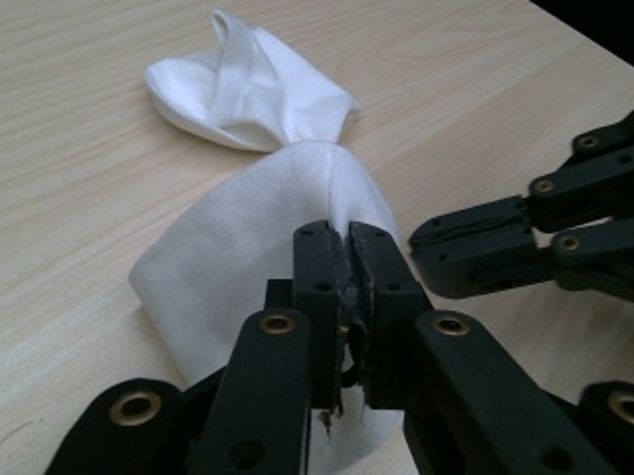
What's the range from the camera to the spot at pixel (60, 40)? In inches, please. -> about 8.9 in
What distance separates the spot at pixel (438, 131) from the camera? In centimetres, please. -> about 26.1 cm
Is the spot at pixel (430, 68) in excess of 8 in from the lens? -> yes
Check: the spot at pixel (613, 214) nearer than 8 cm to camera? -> no
